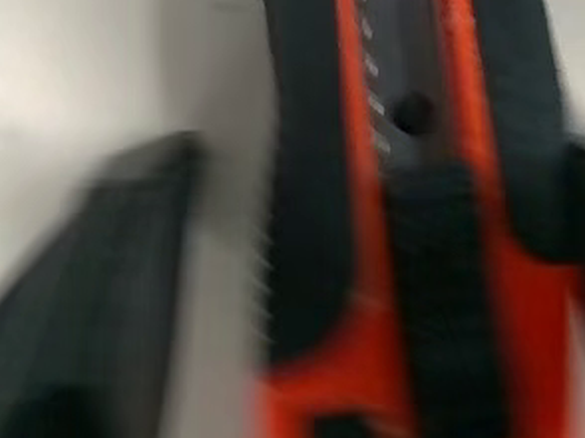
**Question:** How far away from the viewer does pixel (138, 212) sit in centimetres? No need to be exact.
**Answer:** roughly 8cm

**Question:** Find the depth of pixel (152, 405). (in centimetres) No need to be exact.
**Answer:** roughly 8cm

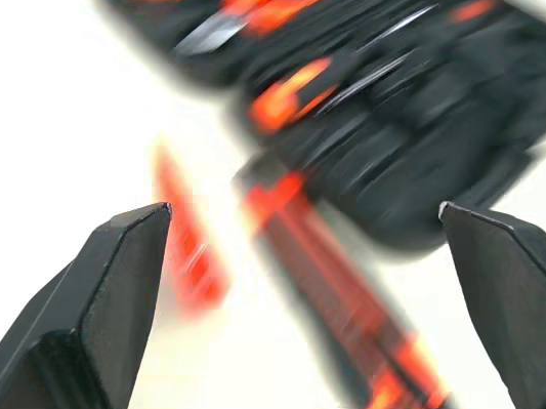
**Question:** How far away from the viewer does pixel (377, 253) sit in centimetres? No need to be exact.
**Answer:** roughly 20cm

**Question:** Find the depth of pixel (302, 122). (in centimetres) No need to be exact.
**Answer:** roughly 22cm

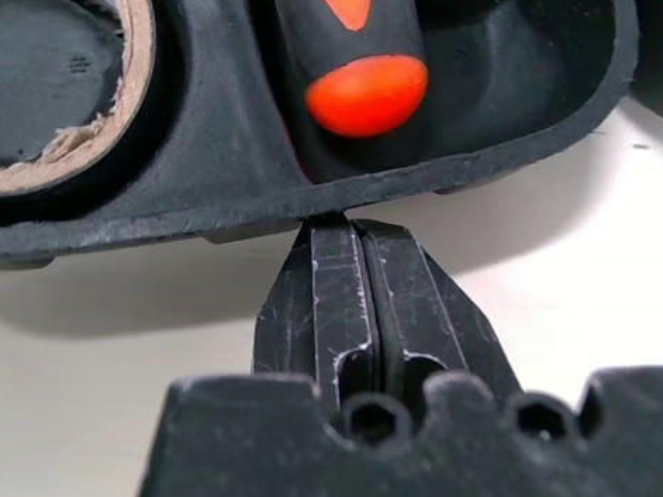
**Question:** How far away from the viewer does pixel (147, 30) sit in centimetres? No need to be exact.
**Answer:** roughly 9cm

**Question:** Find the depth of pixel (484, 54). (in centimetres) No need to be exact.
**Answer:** roughly 12cm

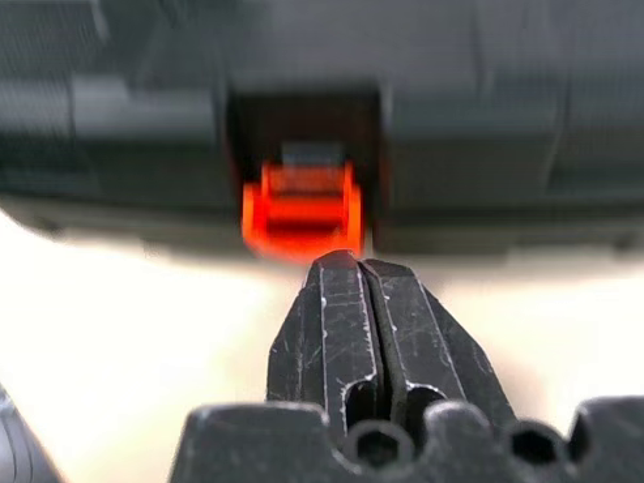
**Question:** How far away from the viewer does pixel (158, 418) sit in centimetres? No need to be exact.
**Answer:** roughly 14cm

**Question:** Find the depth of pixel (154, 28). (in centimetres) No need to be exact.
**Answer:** roughly 14cm

